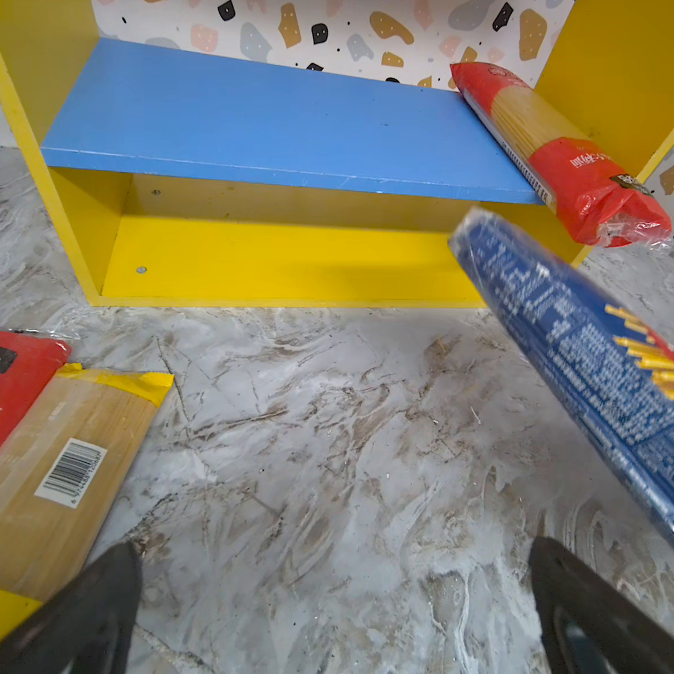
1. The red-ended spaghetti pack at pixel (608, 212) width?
That'd be about 68 millimeters.
